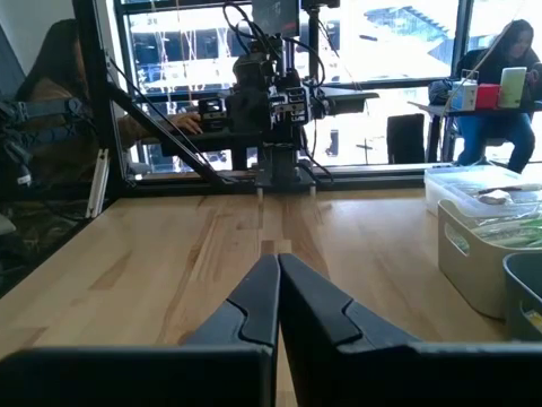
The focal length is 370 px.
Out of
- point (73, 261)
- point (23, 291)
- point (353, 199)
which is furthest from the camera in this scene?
point (353, 199)

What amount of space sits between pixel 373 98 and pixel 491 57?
1.528 meters

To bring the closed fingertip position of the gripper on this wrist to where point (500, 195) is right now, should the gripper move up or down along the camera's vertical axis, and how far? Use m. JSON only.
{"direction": "up", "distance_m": 0.030}

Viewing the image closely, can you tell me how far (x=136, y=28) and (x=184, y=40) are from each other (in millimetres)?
477

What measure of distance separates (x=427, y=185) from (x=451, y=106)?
183.9 centimetres

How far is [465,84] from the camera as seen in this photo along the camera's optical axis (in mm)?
2139

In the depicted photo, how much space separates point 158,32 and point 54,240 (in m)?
3.287

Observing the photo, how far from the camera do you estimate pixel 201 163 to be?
2.452ft

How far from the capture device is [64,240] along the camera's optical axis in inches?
22.46

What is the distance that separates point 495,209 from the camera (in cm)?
47.5

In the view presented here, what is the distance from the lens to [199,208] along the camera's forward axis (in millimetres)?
688

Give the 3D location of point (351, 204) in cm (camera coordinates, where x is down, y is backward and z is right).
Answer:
(0.1, -68.6, 14.7)

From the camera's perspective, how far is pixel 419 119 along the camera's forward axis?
122.92 inches

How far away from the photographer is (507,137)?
2542mm

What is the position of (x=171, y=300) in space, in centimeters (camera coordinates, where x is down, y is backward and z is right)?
(11.1, -41.7, -11.6)

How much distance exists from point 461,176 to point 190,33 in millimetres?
3293

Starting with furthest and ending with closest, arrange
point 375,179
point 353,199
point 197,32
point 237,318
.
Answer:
1. point 197,32
2. point 375,179
3. point 353,199
4. point 237,318

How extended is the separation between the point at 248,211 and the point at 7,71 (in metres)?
2.837

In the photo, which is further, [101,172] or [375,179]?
[375,179]

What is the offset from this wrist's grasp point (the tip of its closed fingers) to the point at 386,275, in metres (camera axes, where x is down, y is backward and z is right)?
(0.069, -0.347, 0.136)

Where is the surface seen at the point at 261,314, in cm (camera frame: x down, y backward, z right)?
(2.1, -6.8, -0.2)

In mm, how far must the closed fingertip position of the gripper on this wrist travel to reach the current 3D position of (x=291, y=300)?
26

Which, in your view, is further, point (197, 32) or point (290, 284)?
point (197, 32)

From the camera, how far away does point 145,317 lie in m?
0.389

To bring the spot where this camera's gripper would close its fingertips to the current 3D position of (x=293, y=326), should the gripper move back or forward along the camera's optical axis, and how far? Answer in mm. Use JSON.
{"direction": "back", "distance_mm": 25}

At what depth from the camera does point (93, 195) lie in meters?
0.688

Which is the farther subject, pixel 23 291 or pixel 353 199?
pixel 353 199
